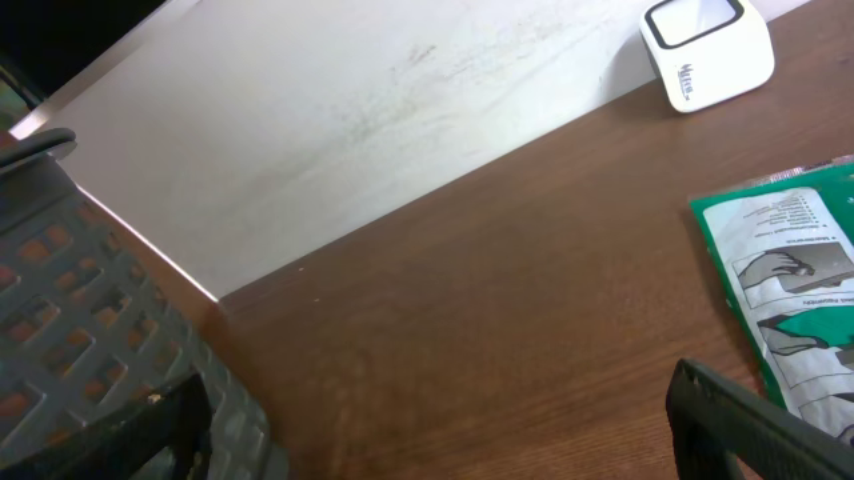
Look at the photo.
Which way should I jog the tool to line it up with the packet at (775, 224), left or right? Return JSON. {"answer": "right"}
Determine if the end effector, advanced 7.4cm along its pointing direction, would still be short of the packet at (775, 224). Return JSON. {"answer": true}
